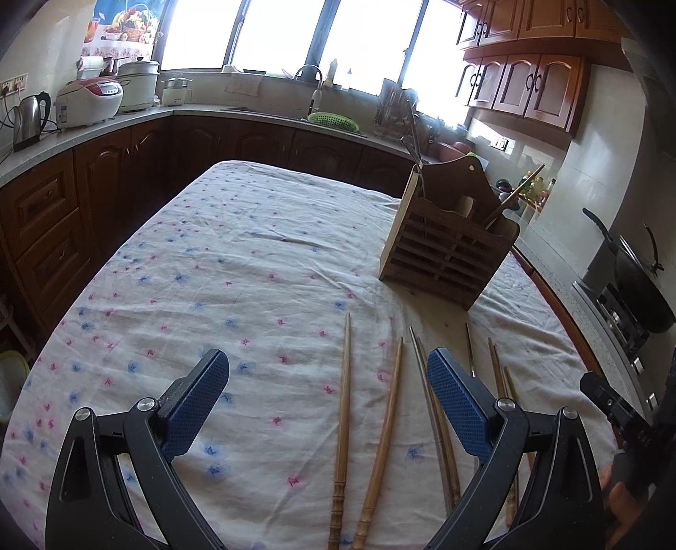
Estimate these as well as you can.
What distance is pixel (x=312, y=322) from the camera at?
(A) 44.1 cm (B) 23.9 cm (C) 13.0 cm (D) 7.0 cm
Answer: (B)
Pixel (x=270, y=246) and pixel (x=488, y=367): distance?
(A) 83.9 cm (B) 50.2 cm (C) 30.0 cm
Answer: (C)
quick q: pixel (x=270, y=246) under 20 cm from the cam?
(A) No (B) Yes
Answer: (A)
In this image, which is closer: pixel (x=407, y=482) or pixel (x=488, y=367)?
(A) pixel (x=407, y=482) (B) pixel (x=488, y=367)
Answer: (A)
